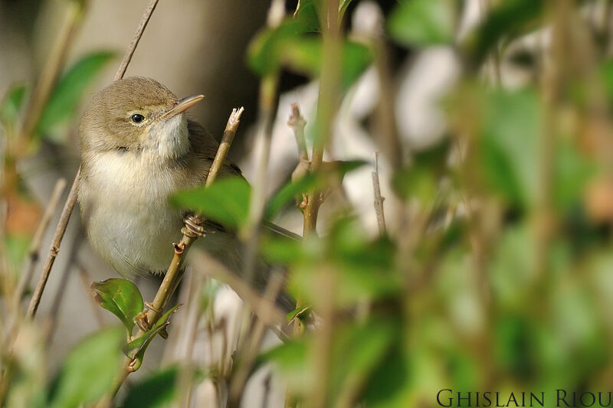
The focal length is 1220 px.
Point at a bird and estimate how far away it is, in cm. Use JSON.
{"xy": [144, 175], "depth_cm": 32.4}
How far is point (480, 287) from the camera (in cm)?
15.7
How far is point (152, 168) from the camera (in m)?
0.324
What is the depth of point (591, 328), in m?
0.155
